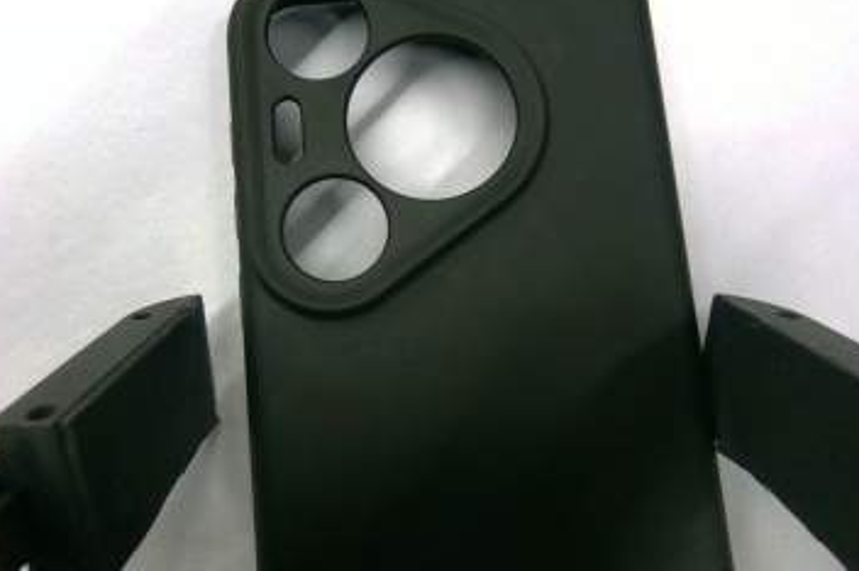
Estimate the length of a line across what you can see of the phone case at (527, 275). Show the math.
Real size ≈ 8.2 cm
Edges: (241, 292), (687, 266)
Size in pixels = √((687 - 241)² + (292 - 266)²) = 447 px
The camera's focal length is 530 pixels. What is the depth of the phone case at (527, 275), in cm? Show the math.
Depth = focal length × real size / size in pixels = 530 × 8.2 / 447 = 9.7 cm
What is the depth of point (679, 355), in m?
0.084
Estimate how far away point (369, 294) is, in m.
0.096
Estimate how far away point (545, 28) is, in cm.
10.3
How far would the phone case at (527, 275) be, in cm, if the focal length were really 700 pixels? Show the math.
Depth = focal length × real size / size in pixels = 700 × 8.2 / 447 = 12.8 cm
